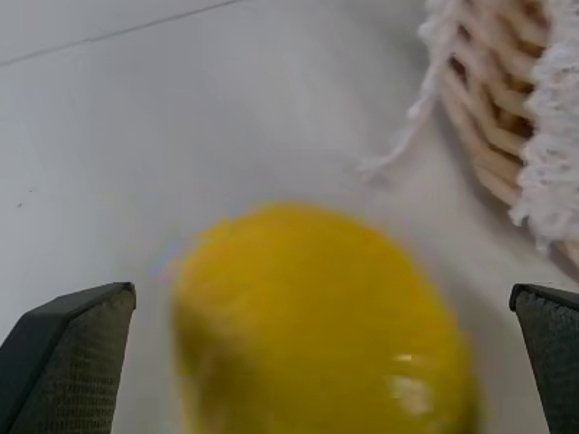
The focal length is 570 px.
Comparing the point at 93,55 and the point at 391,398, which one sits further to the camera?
the point at 93,55

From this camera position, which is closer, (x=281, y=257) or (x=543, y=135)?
(x=281, y=257)

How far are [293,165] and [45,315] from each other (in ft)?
0.365

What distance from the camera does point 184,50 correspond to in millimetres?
220

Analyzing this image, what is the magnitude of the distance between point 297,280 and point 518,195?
0.268 ft

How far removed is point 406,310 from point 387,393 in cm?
1.5

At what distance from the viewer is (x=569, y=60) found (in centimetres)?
11.6

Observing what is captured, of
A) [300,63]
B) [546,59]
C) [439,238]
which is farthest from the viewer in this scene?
[300,63]

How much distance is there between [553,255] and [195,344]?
0.331 feet

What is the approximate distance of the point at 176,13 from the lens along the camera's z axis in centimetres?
23.8

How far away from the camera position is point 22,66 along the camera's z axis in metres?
0.218

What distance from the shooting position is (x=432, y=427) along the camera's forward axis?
3.37 inches

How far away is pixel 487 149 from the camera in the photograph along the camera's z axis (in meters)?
0.159

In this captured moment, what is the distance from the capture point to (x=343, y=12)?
0.231 m

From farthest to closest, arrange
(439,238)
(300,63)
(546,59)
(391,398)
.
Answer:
(300,63) > (439,238) > (546,59) > (391,398)

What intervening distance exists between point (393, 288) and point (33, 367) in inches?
2.26

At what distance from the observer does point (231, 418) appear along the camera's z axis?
0.089m

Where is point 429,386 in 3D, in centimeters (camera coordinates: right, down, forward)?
(2.2, 2.7, 8.9)

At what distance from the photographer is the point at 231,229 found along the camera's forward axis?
0.106 meters

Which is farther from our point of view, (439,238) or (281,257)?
(439,238)

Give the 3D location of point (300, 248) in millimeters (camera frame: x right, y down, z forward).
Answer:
(2, 6, 99)

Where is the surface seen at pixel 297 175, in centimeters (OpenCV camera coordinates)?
(0.2, -1.2, 17.5)

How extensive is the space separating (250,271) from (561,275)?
92 mm
